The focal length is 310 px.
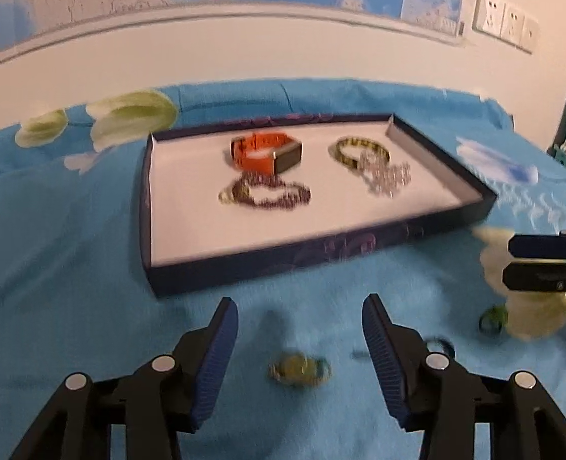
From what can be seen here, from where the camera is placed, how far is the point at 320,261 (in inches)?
8.00

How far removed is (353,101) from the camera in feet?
1.418

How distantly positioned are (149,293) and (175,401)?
0.411 ft

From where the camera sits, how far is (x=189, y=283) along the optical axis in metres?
0.176

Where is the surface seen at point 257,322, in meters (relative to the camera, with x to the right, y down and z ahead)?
(-0.015, 0.053, 0.173)

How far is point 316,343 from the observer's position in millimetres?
165

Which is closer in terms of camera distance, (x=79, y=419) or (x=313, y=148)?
(x=79, y=419)

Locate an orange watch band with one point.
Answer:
[266, 153]

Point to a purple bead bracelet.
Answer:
(266, 194)

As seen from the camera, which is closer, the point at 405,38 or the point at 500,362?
the point at 500,362

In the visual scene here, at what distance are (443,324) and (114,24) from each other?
1.498ft

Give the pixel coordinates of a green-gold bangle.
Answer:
(360, 148)

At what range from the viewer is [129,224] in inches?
8.81

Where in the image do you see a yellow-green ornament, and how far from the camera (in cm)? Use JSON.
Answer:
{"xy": [299, 369], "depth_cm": 14.6}

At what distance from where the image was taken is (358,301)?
0.616 ft

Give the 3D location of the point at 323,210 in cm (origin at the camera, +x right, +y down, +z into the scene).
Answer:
(3.3, -1.6, 25.3)

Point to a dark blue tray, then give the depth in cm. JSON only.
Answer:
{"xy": [312, 260], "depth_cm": 19.9}

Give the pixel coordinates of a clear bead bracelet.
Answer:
(385, 174)

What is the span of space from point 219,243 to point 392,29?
0.422 meters

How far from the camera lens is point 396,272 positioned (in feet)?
0.682

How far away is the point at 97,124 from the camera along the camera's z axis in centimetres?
33.4

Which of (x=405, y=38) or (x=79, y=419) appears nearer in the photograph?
(x=79, y=419)
